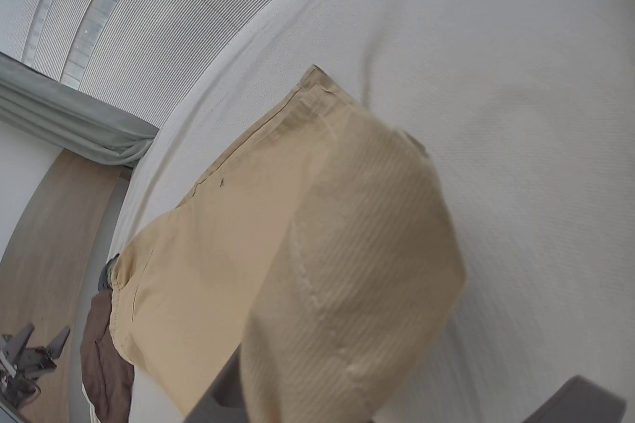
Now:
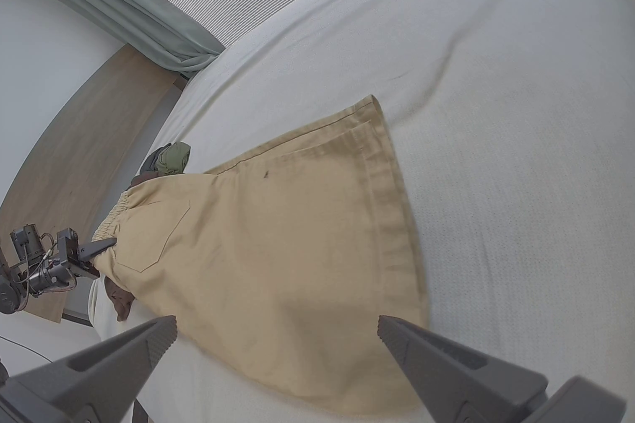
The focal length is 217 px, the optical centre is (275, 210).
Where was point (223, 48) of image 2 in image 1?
[157, 128]
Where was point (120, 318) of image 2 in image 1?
out of view
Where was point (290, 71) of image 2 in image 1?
[202, 158]
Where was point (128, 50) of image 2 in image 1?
[66, 155]
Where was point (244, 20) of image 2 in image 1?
[170, 97]
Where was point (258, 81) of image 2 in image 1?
[178, 173]
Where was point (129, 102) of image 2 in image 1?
[79, 208]
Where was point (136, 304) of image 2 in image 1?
out of view
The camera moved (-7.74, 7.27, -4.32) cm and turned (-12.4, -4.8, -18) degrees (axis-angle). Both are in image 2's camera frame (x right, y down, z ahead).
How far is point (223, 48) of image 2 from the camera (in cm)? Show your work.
In image 1: (157, 128)
Lens distortion: too large to triangulate
Depth: about 108.9 cm
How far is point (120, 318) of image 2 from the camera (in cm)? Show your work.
In image 1: out of view, so can't triangulate
Depth: about 36.9 cm
